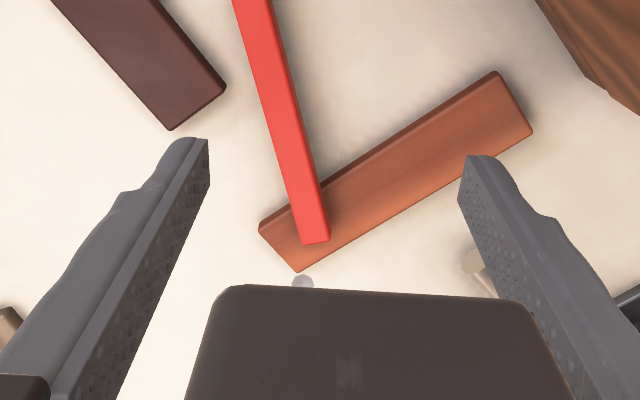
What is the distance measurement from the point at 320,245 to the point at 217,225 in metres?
0.057

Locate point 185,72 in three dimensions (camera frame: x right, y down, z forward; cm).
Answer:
(-5.9, -5.6, 23.1)

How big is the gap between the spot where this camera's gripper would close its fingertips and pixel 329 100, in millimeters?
86

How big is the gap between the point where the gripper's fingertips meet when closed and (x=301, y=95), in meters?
0.087

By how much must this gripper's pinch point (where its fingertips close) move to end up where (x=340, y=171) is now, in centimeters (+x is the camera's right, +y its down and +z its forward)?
(0.5, -0.4, 9.1)

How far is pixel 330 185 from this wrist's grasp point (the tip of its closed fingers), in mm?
88

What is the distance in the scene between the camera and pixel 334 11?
0.742ft

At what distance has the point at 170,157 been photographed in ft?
0.487

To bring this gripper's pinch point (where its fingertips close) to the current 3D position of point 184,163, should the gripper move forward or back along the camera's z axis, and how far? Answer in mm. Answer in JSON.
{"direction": "back", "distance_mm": 22}

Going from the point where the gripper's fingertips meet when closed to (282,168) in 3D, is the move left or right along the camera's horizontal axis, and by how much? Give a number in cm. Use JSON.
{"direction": "left", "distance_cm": 2.2}

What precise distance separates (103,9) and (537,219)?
0.190 meters

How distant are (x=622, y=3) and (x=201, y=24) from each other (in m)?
0.164

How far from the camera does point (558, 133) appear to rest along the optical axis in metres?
0.251

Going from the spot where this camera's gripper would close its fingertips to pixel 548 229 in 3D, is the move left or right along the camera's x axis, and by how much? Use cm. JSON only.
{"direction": "right", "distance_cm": 5.0}

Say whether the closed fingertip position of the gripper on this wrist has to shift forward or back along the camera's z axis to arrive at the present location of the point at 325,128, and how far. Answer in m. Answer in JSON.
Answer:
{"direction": "forward", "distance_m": 0.084}

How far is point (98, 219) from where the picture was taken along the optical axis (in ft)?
0.921

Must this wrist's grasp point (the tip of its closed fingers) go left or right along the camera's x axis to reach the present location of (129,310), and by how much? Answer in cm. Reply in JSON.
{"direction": "left", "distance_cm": 4.1}

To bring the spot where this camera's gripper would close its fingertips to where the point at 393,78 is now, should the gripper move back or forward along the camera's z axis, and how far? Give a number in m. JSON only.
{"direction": "forward", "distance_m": 0.072}

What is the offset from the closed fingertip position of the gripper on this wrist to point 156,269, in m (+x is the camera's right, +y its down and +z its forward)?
(-0.042, 0.025, -0.052)

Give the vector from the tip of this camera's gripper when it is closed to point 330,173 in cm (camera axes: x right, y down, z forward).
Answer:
(0.0, -0.4, 9.6)
